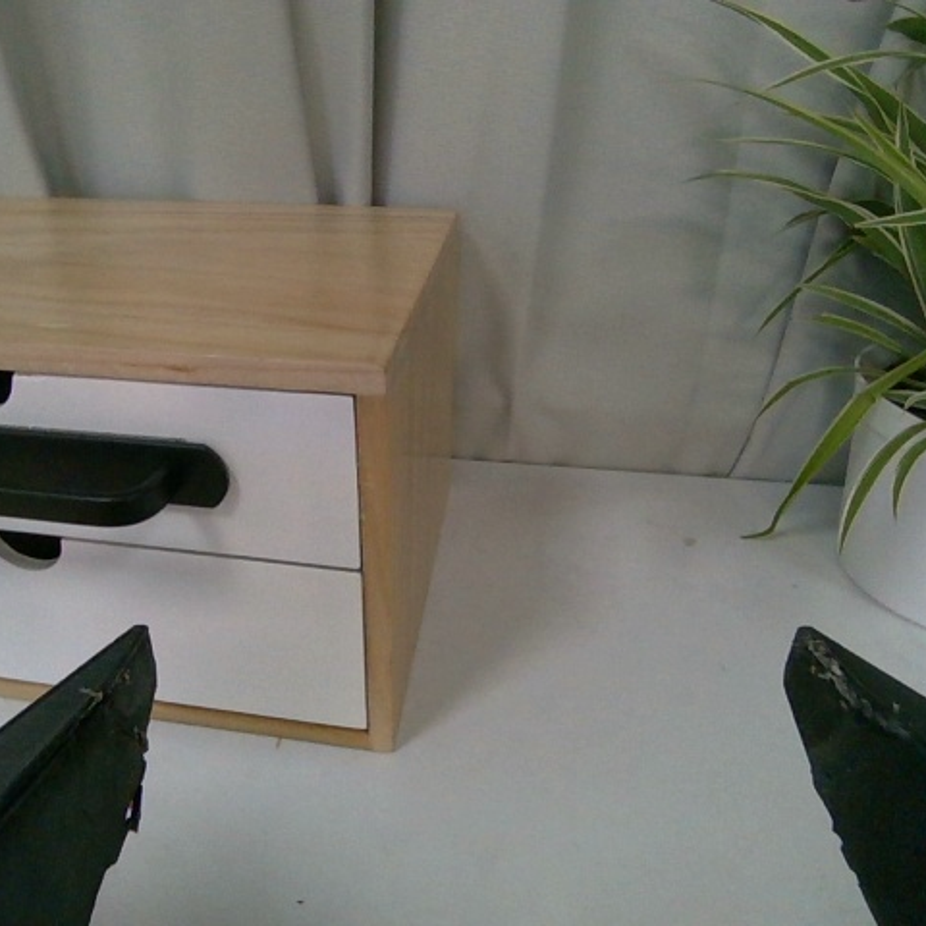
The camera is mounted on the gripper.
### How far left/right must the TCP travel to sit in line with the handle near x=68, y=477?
left 13.5 centimeters

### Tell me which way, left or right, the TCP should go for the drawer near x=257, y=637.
left

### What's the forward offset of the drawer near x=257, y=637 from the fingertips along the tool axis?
19.2 centimeters

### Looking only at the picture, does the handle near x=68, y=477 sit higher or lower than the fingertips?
higher

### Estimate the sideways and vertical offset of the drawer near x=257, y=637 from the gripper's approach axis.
left 7.1 centimeters, down 17.4 centimeters

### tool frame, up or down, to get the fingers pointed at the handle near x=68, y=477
down

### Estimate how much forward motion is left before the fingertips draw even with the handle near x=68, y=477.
18.2 centimeters

